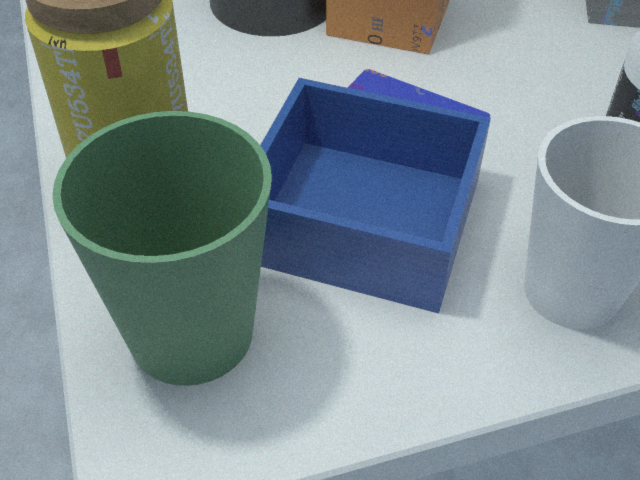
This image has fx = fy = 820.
### Depth of the tray located at (372, 184) from the viewer?
[A] 17.8 cm
[B] 28.2 cm
[C] 44.7 cm
[D] 70.8 cm
[C] 44.7 cm

### From this vantage point, how far off is the cup located at (169, 211)?
[A] 36.8 cm
[B] 79.2 cm
[C] 170.7 cm
[A] 36.8 cm

### What's the length of the vector from the tray located at (372, 184) to the cup located at (169, 211)?
[A] 8.1 cm
[B] 12.6 cm
[C] 3.4 cm
[D] 5.3 cm
[B] 12.6 cm

### Which is further off, the spot at (253, 247) or the spot at (622, 130)?
[A] the spot at (622, 130)
[B] the spot at (253, 247)
[A] the spot at (622, 130)

### please estimate depth for the spot at (293, 127)
[A] 21.3 cm
[B] 43.8 cm
[B] 43.8 cm

### Depth reading at the spot at (384, 269)?
[A] 61.3 cm
[B] 38.3 cm
[B] 38.3 cm

